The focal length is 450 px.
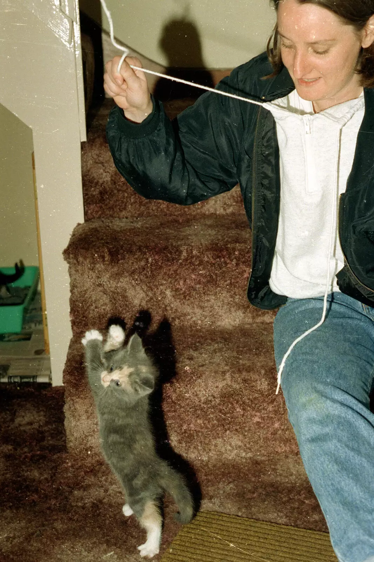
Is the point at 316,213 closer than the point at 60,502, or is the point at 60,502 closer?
the point at 316,213

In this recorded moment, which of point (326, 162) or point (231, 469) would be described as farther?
point (231, 469)

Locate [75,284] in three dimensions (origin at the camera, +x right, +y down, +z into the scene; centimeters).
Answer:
(-33, 1, 136)

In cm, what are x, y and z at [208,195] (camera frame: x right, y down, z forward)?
(5, -20, 104)

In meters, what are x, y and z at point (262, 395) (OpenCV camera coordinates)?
(0.20, 0.31, 1.22)

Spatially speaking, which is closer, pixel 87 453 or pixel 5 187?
pixel 87 453

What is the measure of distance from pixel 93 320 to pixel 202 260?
382 mm

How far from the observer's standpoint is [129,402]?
1.12 meters

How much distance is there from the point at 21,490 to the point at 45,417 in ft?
0.88

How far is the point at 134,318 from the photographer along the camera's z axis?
4.54 feet

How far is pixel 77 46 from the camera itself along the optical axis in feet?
4.09

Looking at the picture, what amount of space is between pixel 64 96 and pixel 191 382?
87 centimetres

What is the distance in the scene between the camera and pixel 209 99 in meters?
0.98

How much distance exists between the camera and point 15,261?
2.00 metres

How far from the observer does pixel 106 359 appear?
1.17 meters

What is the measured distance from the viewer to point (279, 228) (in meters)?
1.00

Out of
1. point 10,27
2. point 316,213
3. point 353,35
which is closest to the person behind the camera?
point 353,35

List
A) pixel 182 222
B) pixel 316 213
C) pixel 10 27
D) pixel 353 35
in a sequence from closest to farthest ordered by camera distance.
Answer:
pixel 353 35 < pixel 316 213 < pixel 10 27 < pixel 182 222

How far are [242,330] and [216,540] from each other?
1.86 ft

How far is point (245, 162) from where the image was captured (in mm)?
993

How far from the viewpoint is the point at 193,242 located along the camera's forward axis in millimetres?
1347

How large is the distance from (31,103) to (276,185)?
0.76 metres

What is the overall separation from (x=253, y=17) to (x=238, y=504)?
169 cm
